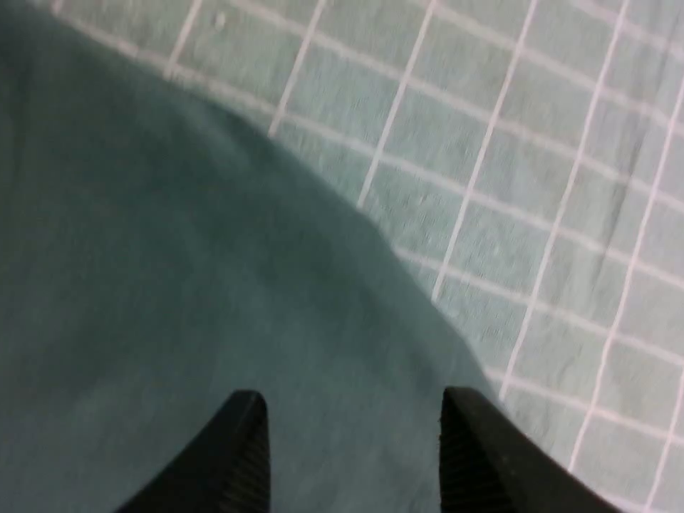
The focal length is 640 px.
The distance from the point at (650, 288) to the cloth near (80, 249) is 270 millimeters.
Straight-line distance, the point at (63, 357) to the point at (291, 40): 159 millimeters.
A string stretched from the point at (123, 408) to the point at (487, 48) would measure 227 millimeters.
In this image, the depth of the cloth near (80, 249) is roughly 248 millimeters.
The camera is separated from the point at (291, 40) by 278 millimeters.
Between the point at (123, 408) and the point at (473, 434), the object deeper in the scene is the point at (123, 408).
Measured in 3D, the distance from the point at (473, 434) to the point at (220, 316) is 183 millimeters.
